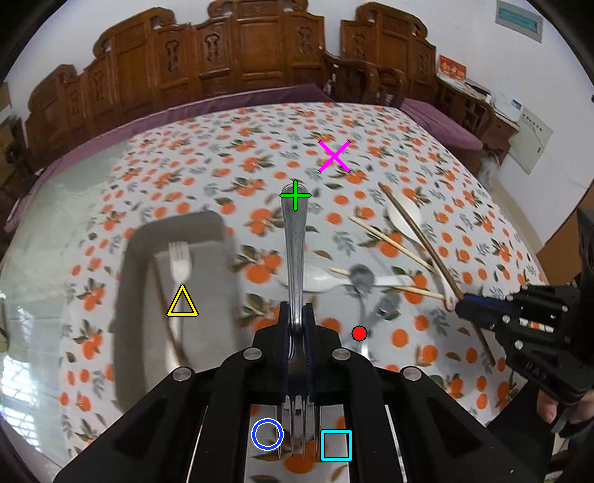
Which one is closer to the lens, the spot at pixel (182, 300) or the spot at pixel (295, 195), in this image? spot at pixel (295, 195)
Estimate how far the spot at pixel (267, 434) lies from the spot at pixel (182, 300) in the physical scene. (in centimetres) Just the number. 16.6
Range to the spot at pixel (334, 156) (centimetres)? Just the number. 39.4
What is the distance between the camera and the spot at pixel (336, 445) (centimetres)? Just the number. 15.3
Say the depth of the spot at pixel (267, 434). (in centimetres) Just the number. 15.9
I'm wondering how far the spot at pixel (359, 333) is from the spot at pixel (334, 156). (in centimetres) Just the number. 31.5
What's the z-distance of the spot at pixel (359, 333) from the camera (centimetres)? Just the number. 21.9
